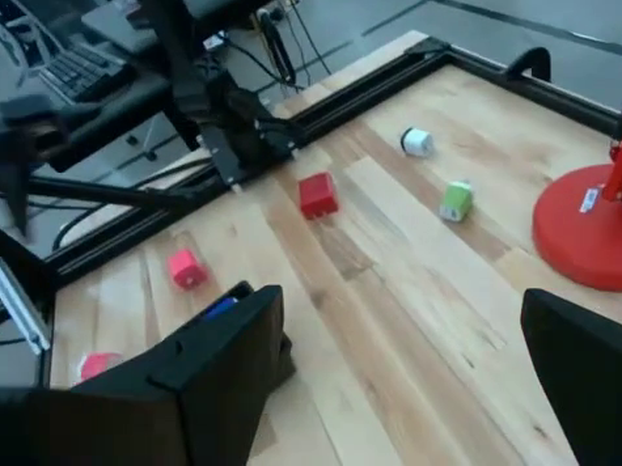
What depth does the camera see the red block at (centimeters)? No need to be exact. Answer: 55 cm
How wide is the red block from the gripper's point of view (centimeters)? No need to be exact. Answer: 5 cm
